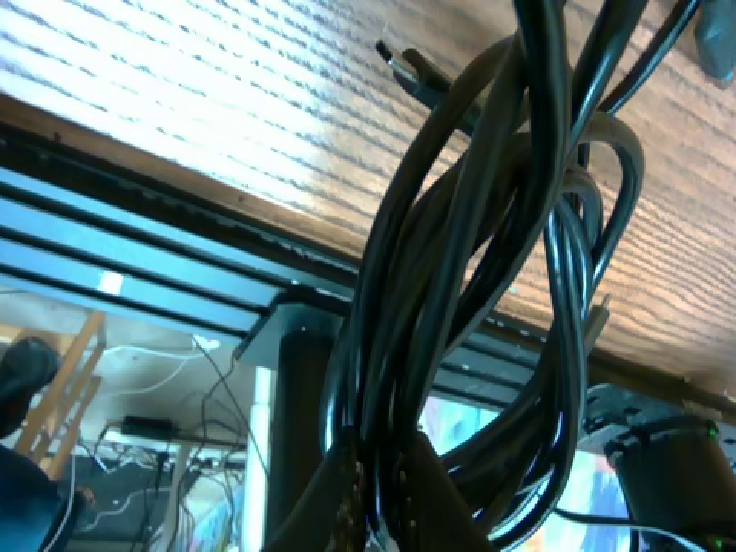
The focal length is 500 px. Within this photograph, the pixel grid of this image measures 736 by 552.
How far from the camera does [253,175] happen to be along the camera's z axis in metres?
0.184

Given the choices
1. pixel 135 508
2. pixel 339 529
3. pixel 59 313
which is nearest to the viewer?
pixel 339 529

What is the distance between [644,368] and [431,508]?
0.289 meters

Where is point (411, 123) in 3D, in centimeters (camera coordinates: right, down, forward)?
(1.5, -5.2, 17.0)

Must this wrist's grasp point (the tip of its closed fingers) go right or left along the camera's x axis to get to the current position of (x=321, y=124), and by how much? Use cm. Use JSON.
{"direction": "left", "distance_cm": 1.9}

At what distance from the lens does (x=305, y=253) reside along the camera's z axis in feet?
0.670

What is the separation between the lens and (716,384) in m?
0.324

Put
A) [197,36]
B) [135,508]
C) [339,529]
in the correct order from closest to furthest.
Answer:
[339,529] < [197,36] < [135,508]

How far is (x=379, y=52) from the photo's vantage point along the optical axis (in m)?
0.147

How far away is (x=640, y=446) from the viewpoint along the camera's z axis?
0.969 feet

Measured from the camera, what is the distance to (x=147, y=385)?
1.790m

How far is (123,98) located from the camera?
0.525ft

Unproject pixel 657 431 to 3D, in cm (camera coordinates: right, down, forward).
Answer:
(17.5, 9.4, 29.3)

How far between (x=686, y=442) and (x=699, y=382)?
0.057m

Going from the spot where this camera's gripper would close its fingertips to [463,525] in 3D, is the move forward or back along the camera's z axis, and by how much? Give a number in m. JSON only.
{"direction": "back", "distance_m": 0.036}

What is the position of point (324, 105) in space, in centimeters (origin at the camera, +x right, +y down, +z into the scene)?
(-1.4, -5.6, 16.4)

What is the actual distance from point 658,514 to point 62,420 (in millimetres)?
1597

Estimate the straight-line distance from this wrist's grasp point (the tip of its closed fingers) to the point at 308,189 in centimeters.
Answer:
11.8

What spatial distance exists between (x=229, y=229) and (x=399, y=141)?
0.072 metres

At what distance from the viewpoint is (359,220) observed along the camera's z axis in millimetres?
202

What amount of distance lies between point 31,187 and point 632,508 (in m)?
0.342

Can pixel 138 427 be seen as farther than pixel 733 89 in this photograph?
Yes

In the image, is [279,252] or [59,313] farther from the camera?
[59,313]

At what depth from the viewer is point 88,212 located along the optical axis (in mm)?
174

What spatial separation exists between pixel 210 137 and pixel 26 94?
0.055 meters

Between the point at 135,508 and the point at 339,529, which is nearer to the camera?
the point at 339,529

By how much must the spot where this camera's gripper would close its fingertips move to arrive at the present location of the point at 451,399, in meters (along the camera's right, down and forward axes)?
(0.044, 0.036, 0.185)
